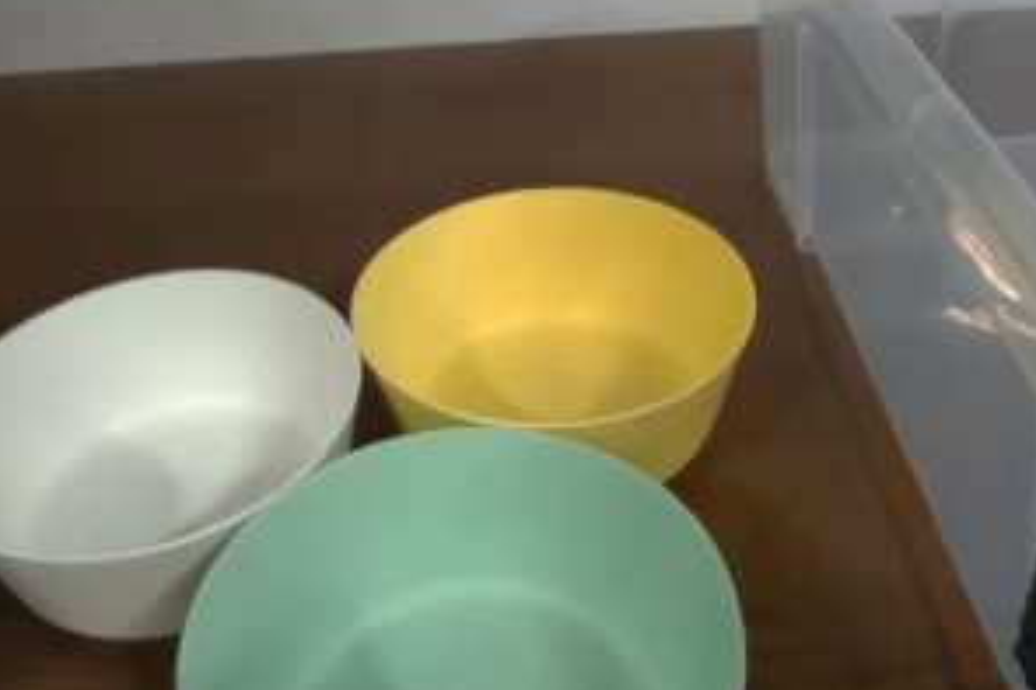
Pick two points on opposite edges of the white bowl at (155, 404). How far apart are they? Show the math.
Real span ~ 11.5 cm
Edges: (2, 577), (272, 278)
Span in pixels = sqrt((272 - 2)**2 + (577 - 278)**2) = 403 px
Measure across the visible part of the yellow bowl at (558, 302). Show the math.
Real span ~ 11.7 cm
Edges: (363, 282), (738, 354)
Span in pixels = sqrt((738 - 363)**2 + (354 - 282)**2) = 382 px
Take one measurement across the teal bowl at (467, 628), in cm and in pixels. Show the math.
Real span ~ 11.9 cm
Edges: (187, 625), (740, 625)
Span in pixels = 740 - 187 = 553 px
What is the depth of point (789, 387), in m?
0.37
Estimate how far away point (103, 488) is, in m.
0.35
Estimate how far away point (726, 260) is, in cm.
34.9
